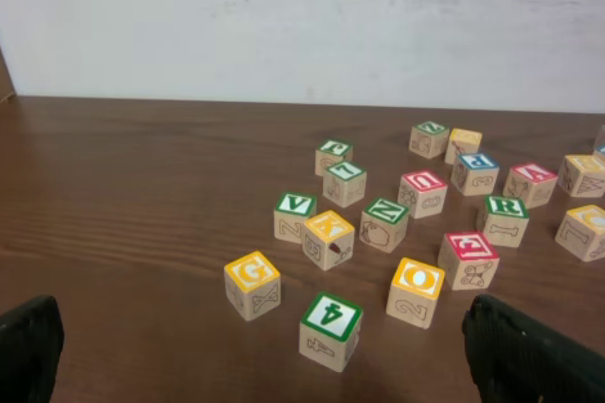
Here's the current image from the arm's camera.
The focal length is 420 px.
### In gripper-forward terms, how far away is the yellow block at <417, 278> from the tips, in inches? A rough figure will do. Number only.
6

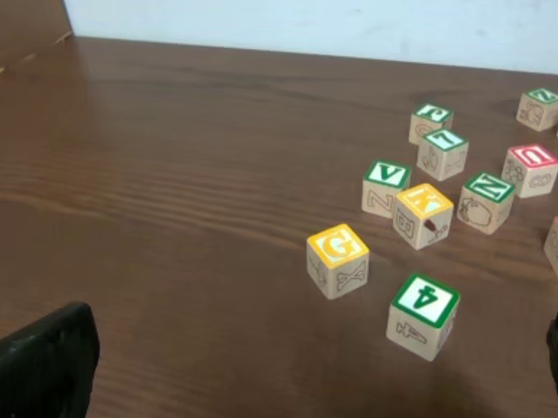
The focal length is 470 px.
### In gripper-forward terms, how far away is the yellow block at <337, 243> from the tips, in inches? A rough figure will do. Number only.
7

